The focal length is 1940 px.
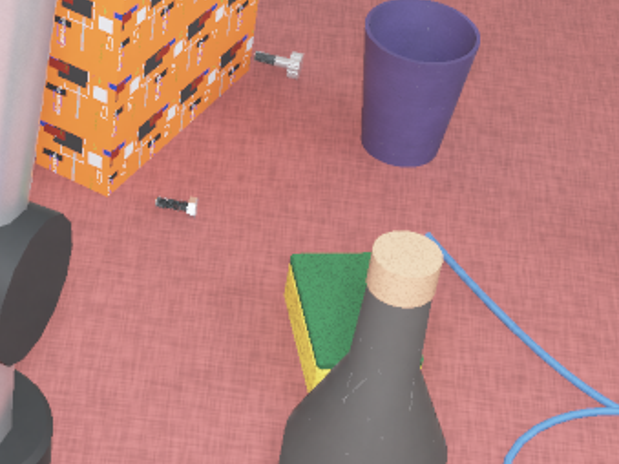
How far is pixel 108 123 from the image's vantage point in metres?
1.257

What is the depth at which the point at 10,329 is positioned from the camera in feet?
3.200

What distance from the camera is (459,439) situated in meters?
1.164

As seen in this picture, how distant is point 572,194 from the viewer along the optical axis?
1.366m

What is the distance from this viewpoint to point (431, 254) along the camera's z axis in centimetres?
81.8

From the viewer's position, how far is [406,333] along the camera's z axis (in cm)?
82.7
